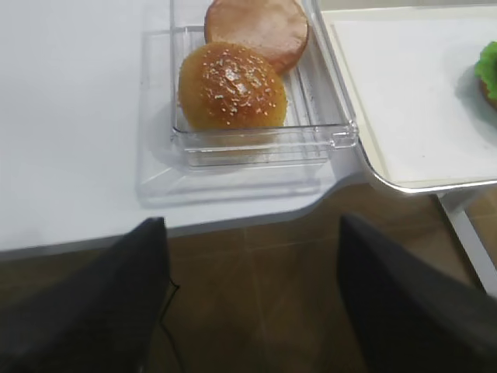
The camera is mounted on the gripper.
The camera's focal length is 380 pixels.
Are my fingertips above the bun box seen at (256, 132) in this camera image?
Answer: No.
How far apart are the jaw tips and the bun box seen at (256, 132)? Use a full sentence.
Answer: The Euclidean distance from the gripper fingertips to the bun box seen at (256, 132) is 15.5 cm.
